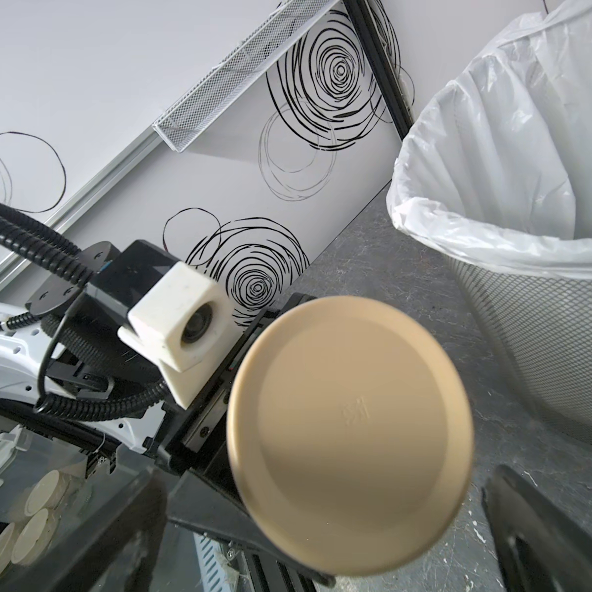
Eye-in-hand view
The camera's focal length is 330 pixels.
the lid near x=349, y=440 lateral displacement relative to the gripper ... Right 6 mm
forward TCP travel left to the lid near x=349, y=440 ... 9 mm
